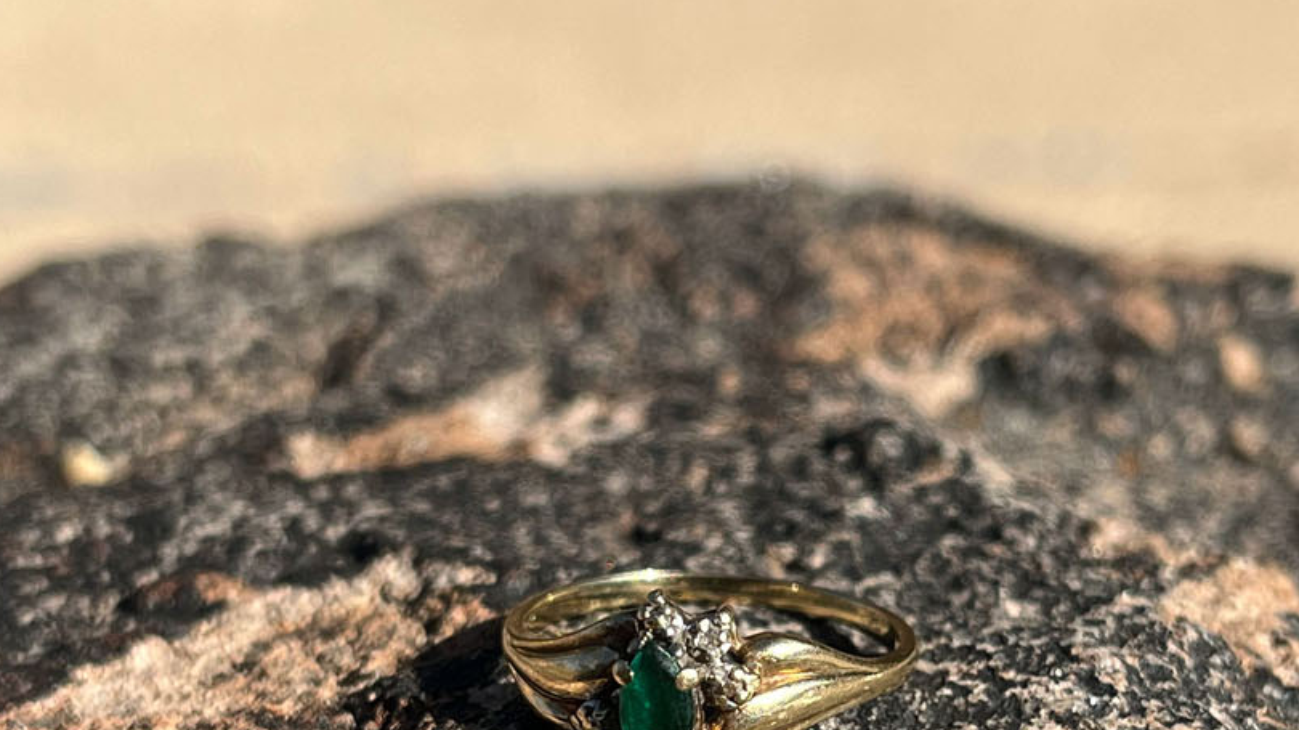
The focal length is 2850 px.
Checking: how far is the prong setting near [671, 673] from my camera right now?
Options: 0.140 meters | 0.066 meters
0.140 meters
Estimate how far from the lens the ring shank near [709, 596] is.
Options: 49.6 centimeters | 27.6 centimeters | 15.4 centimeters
15.4 centimeters
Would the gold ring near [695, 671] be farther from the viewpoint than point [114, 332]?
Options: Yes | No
No
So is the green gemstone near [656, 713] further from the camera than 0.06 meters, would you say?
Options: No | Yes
Yes
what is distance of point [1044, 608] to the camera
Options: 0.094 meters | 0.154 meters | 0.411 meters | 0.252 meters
0.154 meters
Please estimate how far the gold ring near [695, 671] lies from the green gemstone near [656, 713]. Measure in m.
0.003 meters
